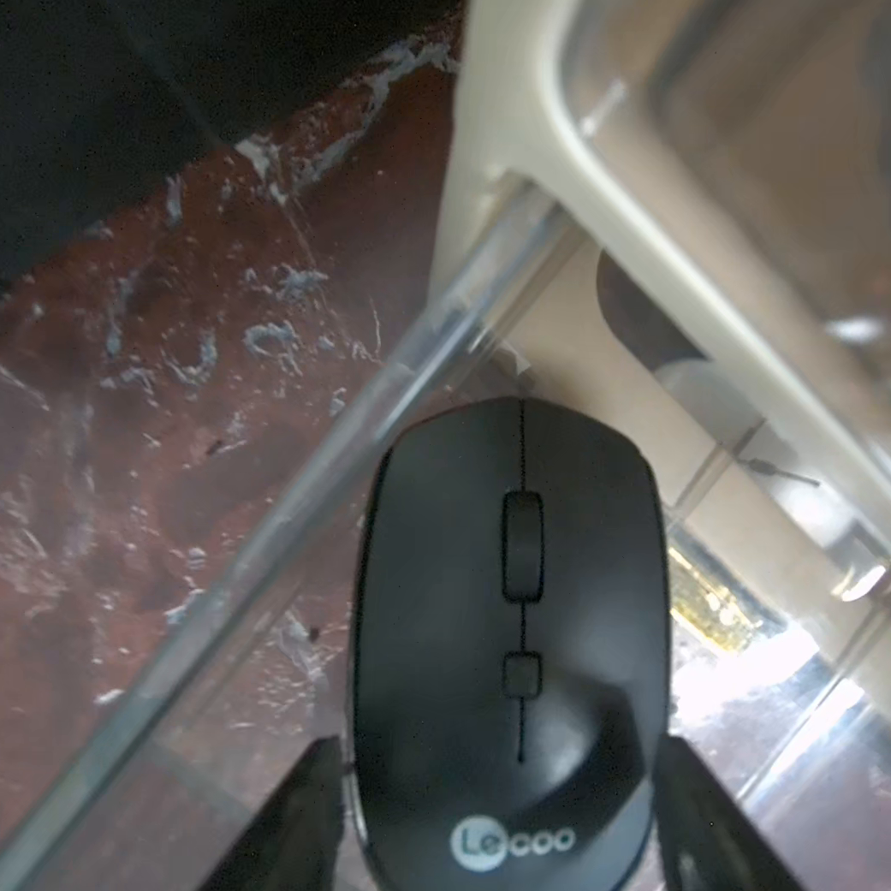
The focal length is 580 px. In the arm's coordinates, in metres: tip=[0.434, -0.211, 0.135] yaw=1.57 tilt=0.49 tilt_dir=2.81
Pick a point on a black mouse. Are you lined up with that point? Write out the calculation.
Black mouse: pixel (511, 619)
Where the gripper would land: (497, 761)
Gap right in the picture ≈ 0.003 m
Gap up in the picture ≈ 0.022 m
Picture right, in the arm's axes = (cos(yaw), sin(yaw)) = (cos(1.57), sin(1.57)) = (0.001, 1.000)
Picture up, in the arm's axes = (-sin(yaw), cos(yaw)) = (-1.000, 0.001)
Move = gap right × picture right + gap up × picture up = 0.003 × (0.001, 1.000) + 0.022 × (-1.000, 0.001) = (-0.022, 0.003) m
Target = tip + move = (0.434, -0.211) + (-0.022, 0.003) = (0.412, -0.208) m
Length of the move = √((-0.022)² + 0.003²) = 0.022 m
Lined up (within 0.02 m)? 0.022 ≥ 0.02, so no
